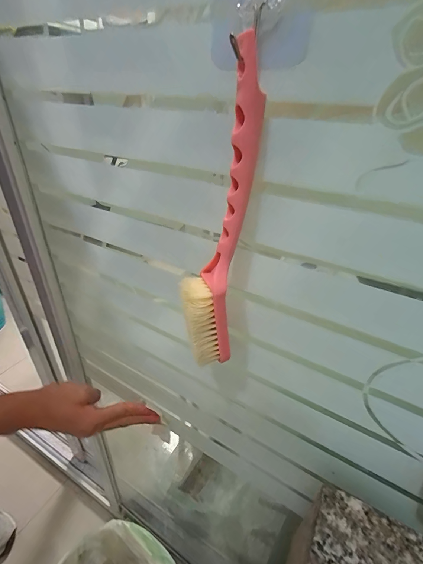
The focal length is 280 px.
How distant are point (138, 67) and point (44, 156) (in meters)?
0.14

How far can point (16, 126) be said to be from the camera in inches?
10.97

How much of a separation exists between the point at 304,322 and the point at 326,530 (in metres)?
0.14

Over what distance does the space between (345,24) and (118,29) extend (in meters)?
0.15

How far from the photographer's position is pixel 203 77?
17.2 centimetres

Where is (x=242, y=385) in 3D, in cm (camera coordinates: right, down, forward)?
(3.1, 10.2, 28.0)

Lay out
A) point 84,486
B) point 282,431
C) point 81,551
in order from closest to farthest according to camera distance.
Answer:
point 282,431, point 81,551, point 84,486

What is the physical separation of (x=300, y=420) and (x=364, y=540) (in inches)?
3.49

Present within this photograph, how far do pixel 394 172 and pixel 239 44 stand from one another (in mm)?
101

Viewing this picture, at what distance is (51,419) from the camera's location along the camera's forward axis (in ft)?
1.13

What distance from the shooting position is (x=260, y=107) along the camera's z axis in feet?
0.51

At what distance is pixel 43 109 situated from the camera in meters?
0.25

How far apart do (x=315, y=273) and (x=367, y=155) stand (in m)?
0.07

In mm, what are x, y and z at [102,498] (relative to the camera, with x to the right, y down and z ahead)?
(-322, 638, 834)

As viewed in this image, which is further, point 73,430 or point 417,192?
point 73,430

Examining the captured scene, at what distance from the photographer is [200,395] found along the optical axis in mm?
326

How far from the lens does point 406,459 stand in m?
0.22

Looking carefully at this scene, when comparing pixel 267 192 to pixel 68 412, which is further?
pixel 68 412

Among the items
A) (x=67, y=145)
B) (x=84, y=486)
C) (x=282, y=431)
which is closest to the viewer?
(x=67, y=145)

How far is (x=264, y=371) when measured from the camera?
0.846 ft

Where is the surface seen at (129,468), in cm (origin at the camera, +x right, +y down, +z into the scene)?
(-23.6, 53.9, 81.9)

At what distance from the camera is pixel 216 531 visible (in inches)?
29.05

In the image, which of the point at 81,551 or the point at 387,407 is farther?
the point at 81,551
